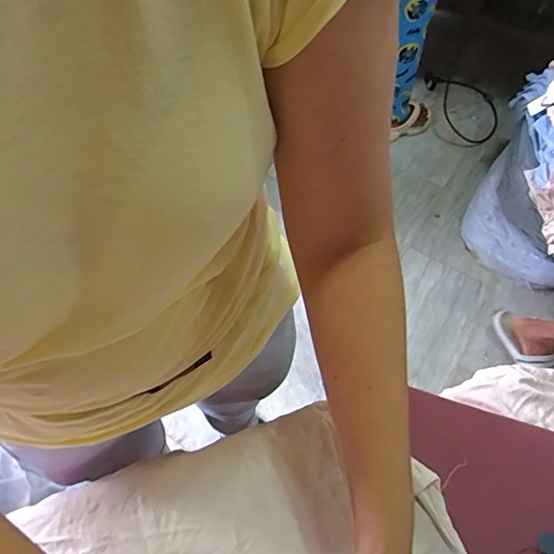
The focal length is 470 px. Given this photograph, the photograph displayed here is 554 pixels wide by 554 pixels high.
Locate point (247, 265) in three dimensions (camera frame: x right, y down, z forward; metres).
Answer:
(-0.023, -0.012, 0.397)

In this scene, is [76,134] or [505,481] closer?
[76,134]

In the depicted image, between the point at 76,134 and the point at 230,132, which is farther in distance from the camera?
the point at 230,132

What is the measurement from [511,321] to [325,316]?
1.16m

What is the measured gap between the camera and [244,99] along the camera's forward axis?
0.22 m

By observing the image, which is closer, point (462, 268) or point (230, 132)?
point (230, 132)

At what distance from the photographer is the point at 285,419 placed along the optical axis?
19.90 inches

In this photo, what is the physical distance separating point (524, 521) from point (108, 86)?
0.49 metres

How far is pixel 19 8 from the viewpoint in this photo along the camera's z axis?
0.528 feet

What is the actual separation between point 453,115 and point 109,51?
1973mm

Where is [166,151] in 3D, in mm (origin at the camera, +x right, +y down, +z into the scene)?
(-50, -59, 215)

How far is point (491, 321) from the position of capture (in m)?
1.38

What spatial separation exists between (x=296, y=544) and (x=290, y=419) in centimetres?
10.8

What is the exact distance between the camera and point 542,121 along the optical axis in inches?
48.76

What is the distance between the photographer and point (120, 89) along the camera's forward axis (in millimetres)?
194

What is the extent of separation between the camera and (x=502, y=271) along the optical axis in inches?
58.32

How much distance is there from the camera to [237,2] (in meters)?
0.19

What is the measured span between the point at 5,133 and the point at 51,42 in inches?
1.54

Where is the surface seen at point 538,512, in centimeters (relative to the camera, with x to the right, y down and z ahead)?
(24.3, 21.4, 44.7)

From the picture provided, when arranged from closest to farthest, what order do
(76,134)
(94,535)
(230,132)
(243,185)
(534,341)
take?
(76,134) → (230,132) → (243,185) → (94,535) → (534,341)

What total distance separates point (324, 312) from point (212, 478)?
9.22 inches

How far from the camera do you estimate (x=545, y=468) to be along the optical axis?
465 millimetres

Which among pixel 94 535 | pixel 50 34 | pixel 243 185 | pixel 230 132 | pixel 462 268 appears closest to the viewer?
pixel 50 34
